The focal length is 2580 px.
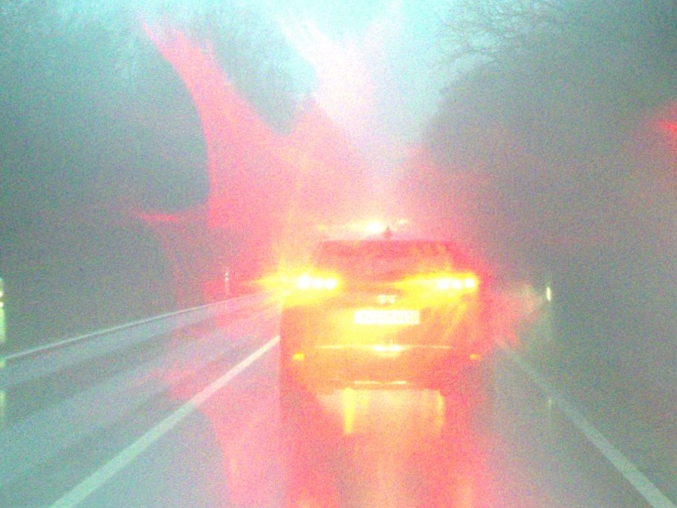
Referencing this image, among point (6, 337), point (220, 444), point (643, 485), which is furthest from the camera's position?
point (6, 337)

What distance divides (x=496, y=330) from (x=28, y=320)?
64.2 feet

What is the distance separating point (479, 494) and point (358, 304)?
5.68ft

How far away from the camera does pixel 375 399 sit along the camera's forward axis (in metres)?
19.9

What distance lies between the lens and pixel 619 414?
19.7 meters

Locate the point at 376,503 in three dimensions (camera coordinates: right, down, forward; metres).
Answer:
(0.29, 1.90, 19.83)

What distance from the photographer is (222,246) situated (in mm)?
20005

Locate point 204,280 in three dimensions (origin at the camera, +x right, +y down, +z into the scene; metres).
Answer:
(-1.03, 0.20, 19.87)

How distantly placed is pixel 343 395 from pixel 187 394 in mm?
1223

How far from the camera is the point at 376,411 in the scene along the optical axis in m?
19.9

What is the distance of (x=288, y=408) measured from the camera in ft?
65.2

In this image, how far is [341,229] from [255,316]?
3.07 ft

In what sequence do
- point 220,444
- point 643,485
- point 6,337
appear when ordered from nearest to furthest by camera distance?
1. point 643,485
2. point 220,444
3. point 6,337

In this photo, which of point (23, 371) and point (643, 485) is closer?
point (643, 485)

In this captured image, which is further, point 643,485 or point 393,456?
point 393,456

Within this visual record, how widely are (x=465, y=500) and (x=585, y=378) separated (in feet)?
4.31

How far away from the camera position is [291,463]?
19940 millimetres

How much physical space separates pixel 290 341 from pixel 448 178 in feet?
5.72

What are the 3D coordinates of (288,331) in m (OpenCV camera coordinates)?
(-0.39, 0.59, 19.90)

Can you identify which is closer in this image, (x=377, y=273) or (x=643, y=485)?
(x=643, y=485)

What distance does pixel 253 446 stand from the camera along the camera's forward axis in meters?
19.9

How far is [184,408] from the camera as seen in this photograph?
789 inches

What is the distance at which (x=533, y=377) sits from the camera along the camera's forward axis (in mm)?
19914
